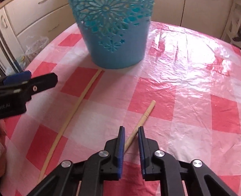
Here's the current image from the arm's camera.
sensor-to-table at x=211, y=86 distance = 0.15 metres
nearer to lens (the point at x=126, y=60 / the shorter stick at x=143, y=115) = The shorter stick at x=143, y=115
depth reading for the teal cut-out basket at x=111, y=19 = 0.12 metres
